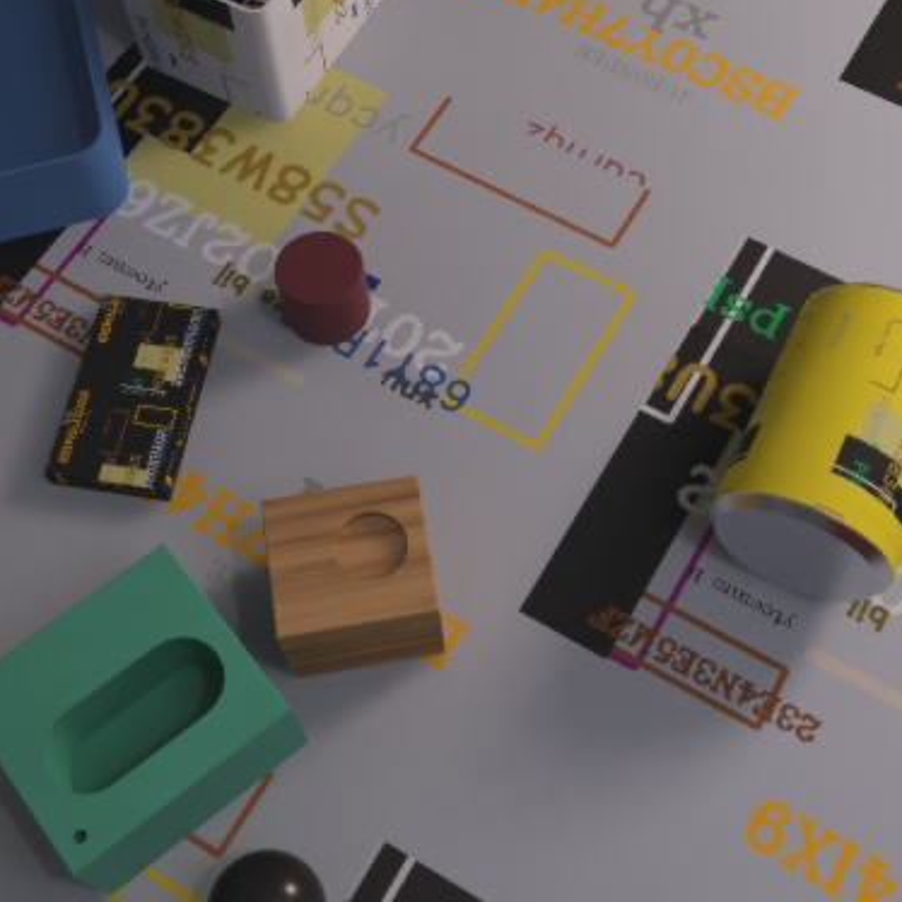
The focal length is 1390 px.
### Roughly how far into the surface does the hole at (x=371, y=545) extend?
5 millimeters

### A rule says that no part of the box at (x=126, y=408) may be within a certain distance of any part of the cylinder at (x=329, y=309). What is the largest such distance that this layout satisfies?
29 millimeters

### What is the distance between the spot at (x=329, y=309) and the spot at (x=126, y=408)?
96 millimeters

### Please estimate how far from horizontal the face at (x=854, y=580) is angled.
90°

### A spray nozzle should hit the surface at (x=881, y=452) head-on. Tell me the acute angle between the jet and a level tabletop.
69°

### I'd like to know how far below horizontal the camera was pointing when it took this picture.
65°

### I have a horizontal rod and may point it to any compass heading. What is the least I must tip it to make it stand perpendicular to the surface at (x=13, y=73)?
90°

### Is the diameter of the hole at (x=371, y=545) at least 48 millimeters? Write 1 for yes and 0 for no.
0

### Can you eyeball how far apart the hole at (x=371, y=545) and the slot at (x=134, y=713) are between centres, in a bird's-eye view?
104 millimeters

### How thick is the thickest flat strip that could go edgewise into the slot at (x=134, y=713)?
33 millimeters

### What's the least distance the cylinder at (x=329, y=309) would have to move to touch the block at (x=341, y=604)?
93 millimeters

